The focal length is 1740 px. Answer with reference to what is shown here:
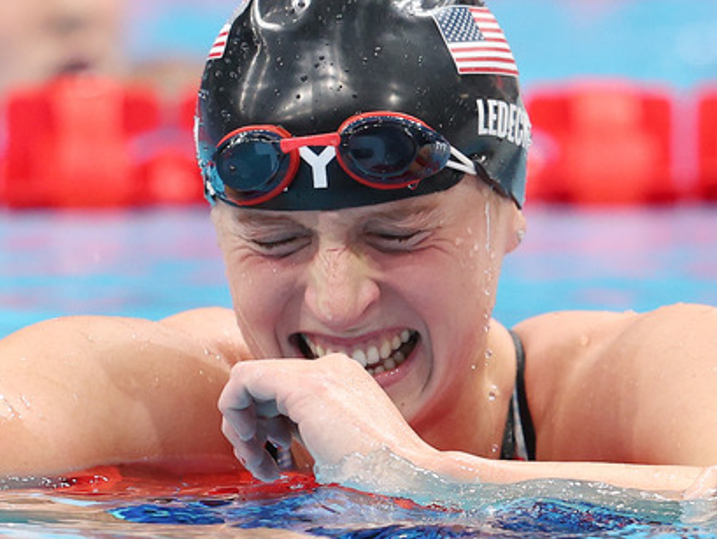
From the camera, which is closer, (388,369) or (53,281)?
(388,369)

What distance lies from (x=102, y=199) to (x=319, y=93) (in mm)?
7852

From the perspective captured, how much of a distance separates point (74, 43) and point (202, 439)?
8.80 metres

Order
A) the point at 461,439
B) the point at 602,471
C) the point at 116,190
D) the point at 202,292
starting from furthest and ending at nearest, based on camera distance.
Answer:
the point at 116,190, the point at 202,292, the point at 461,439, the point at 602,471

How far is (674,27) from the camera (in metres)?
16.8

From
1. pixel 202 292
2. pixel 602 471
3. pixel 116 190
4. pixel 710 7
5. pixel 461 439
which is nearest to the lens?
pixel 602 471

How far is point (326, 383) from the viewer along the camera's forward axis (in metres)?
3.08

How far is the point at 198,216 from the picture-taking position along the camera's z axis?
424 inches

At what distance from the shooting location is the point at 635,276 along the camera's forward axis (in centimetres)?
797

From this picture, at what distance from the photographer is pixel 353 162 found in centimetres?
321

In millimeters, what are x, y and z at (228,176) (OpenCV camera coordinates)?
(-246, -176, 3290)

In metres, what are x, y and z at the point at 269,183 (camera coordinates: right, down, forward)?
(-0.17, -0.16, 3.25)

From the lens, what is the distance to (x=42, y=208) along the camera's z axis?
1099 centimetres

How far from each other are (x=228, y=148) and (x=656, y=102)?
8604 millimetres

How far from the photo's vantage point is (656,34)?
1663 centimetres

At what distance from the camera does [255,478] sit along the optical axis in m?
3.49

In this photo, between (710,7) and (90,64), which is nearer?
(90,64)

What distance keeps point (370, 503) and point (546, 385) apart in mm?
979

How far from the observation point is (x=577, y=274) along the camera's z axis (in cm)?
805

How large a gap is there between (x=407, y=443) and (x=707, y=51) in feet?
46.3

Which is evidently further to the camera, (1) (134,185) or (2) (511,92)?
(1) (134,185)

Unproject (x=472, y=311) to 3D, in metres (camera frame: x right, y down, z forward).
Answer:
(0.22, 0.08, 3.43)

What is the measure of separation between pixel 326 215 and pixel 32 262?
544cm
